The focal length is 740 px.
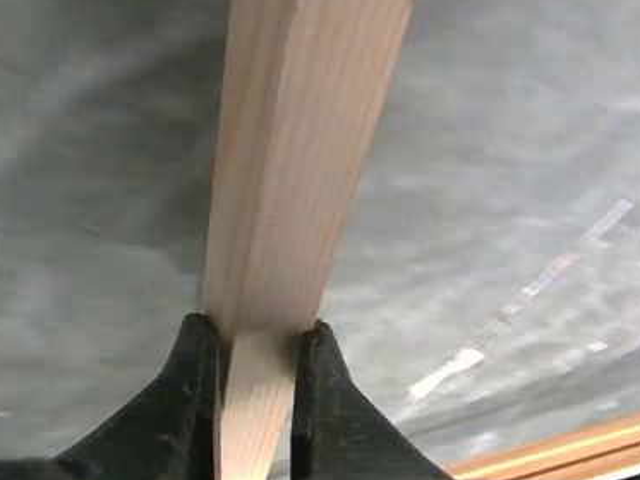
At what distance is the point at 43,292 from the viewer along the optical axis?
0.476 ft

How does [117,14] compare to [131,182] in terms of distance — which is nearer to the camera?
[117,14]

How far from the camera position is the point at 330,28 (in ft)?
0.280

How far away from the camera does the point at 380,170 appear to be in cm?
15.5

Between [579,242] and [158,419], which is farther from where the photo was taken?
[579,242]

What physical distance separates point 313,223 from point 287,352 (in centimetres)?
2.3

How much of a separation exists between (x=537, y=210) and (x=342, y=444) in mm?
128

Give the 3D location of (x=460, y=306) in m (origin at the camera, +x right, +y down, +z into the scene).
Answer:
(0.042, 0.020, 0.225)

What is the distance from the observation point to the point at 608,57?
154mm

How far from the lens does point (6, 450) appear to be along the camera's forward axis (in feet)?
0.623

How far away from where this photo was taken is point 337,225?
0.112 m

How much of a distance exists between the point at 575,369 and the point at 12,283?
253 millimetres

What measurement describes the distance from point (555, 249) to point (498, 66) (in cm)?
9.0

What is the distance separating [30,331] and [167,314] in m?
0.030

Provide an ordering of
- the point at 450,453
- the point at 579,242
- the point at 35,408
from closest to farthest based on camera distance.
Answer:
the point at 35,408, the point at 579,242, the point at 450,453

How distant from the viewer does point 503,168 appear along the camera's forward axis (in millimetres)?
173

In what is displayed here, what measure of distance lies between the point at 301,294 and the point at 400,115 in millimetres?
43

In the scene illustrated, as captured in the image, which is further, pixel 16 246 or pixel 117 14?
pixel 16 246

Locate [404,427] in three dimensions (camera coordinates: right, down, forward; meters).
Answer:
(0.034, 0.075, 0.297)

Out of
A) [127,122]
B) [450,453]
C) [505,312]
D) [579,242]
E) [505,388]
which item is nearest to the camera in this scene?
[127,122]

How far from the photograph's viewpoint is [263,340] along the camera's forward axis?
124 millimetres

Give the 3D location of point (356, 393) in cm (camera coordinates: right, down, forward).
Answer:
(0.5, 2.1, 10.2)

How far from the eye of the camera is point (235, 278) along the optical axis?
0.116 m
